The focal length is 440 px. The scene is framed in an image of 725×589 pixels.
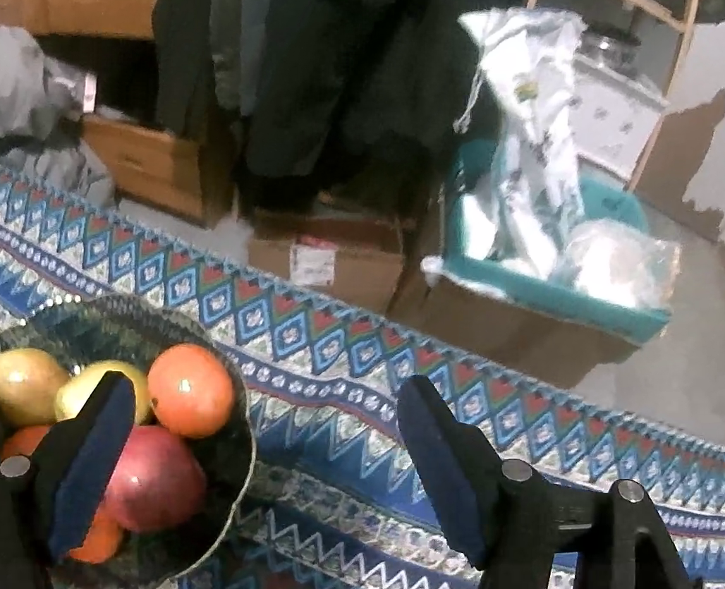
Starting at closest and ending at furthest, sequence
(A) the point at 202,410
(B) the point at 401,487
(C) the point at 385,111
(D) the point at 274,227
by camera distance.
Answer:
1. (A) the point at 202,410
2. (B) the point at 401,487
3. (C) the point at 385,111
4. (D) the point at 274,227

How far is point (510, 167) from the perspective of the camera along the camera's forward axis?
1.680 ft

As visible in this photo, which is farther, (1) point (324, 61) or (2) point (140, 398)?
(1) point (324, 61)

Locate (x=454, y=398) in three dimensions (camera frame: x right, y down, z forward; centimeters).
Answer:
(7.7, 8.3, 34.2)

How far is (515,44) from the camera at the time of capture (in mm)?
419

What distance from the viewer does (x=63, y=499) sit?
0.196 feet

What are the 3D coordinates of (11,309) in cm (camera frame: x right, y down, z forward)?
(-33.0, 2.0, 31.6)

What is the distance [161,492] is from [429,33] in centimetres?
55.3

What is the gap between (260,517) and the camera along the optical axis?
0.244m

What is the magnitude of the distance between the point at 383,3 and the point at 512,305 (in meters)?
0.388

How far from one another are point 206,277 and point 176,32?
390 mm

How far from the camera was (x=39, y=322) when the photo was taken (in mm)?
279

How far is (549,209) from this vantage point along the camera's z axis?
524 mm

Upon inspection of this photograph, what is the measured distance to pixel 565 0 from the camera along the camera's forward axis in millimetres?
689

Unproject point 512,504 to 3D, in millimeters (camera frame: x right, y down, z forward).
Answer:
(30, 39, 73)

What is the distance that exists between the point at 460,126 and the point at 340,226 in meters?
0.344

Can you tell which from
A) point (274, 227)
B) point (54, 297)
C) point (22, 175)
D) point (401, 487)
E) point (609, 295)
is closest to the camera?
point (401, 487)

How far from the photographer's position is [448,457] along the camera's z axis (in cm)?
8.9

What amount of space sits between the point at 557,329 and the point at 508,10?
39.4cm

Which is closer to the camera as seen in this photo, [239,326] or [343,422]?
[343,422]

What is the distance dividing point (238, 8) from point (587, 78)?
53.6cm

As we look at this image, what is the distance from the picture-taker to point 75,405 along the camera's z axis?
229mm

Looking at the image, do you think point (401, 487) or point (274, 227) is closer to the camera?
point (401, 487)
